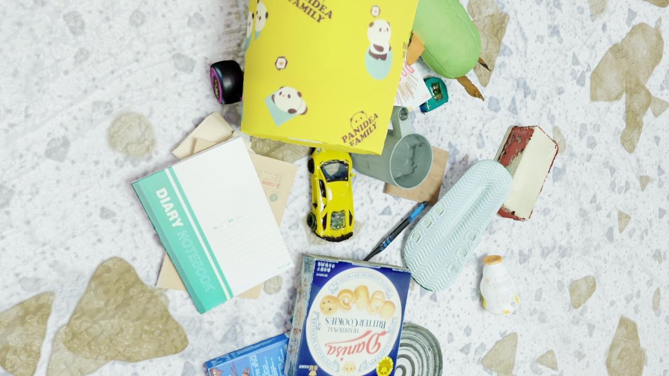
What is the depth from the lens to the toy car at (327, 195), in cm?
73.1
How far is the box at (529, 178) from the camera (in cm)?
88.7
